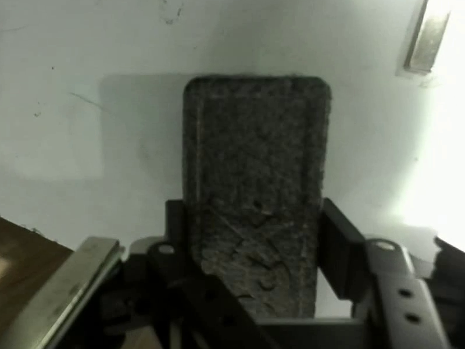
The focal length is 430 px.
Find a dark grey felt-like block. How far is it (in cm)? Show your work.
Position in the image: (258, 141)
Opposite edges: (183, 195), (321, 197)
Apparent size = sqrt((321 - 183)^2 + (197 - 195)^2) = 138 px
True size ≈ 4.7 cm
Distance from the camera = focal length * true size / apparent size = 430 * 4.7 / 138 = 14.6 cm
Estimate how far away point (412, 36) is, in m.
0.17
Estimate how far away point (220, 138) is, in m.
0.14
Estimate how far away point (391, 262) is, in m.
0.12
